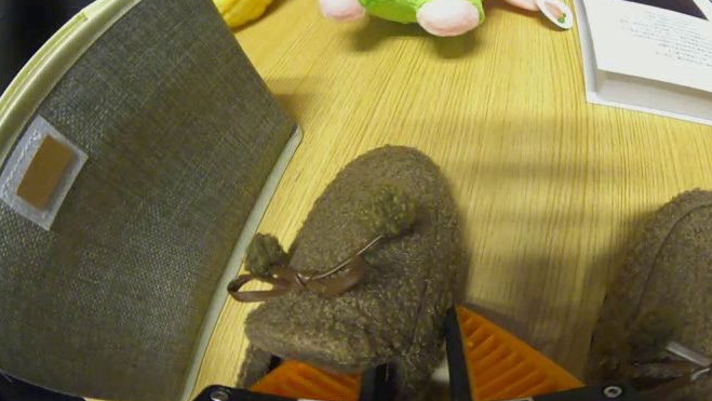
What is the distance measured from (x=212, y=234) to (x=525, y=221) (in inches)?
7.24

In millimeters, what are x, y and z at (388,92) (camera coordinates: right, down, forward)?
(24, -96, 264)

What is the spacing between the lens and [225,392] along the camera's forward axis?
78mm

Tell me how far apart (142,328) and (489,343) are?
17.5 centimetres

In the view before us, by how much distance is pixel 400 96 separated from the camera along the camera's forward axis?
0.847 feet

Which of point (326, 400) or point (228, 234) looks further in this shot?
point (228, 234)

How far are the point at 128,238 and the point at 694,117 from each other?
0.368 m

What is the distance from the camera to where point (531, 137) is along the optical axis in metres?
0.207

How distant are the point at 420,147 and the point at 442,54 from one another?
0.111 metres

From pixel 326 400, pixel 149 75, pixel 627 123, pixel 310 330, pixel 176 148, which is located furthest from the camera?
pixel 627 123

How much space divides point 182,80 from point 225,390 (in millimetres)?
153

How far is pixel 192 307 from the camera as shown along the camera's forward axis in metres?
0.195

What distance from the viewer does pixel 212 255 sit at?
20.6cm

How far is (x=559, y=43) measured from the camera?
0.771 feet

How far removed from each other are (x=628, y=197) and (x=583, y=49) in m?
0.157

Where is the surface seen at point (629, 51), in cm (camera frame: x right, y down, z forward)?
(19.0, -11.9, 17.3)

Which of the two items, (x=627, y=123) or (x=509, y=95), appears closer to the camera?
(x=627, y=123)

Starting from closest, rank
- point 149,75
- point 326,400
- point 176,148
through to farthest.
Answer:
point 326,400, point 149,75, point 176,148

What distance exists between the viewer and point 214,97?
17.7 centimetres

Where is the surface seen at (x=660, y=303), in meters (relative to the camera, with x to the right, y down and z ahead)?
(0.102, 0.046, 0.084)

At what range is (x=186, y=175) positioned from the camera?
0.175m

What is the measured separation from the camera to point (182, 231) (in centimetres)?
18.0

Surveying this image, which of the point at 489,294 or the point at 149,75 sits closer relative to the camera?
the point at 149,75
